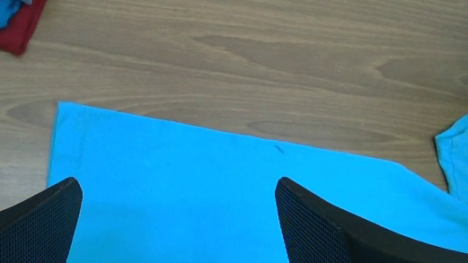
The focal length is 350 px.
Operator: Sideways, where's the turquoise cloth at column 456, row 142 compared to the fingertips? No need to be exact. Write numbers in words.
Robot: right: two hundred seventy-six millimetres
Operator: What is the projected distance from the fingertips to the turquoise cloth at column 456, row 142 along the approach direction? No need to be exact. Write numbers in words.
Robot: one hundred forty-four millimetres
